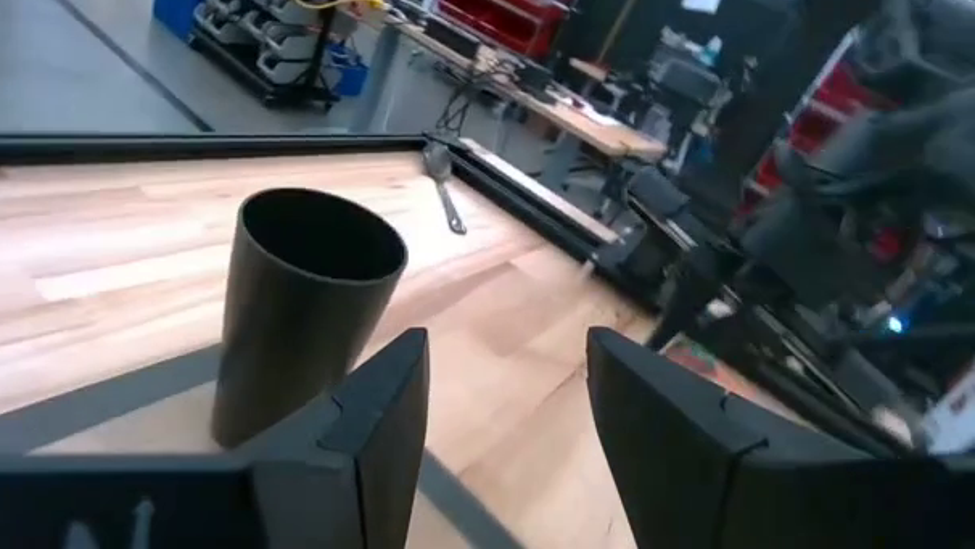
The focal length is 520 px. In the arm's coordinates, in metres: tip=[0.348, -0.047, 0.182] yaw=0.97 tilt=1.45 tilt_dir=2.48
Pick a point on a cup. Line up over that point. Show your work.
Cup: pixel (308, 314)
Where the gripper would land: below the picture
Gap right in the picture ≈ -0.044 m
Gap up in the picture ≈ 0.095 m
Picture right, in the arm's axes = (cos(yaw), sin(yaw)) = (cos(0.97), sin(0.97)) = (0.565, 0.825)
Picture up, in the arm's axes = (-sin(yaw), cos(yaw)) = (-0.825, 0.565)
Move = gap right × picture right + gap up × picture up = -0.044 × (0.565, 0.825) + 0.095 × (-0.825, 0.565) = (-0.103, 0.017) m
New position = tip + move = (0.348, -0.047) + (-0.103, 0.017) = (0.245, -0.030) m
Distance to move = √((-0.103)² + 0.017²) = 0.104 m
Lined up already (within 0.02 m)? 0.104 ≥ 0.02, so no
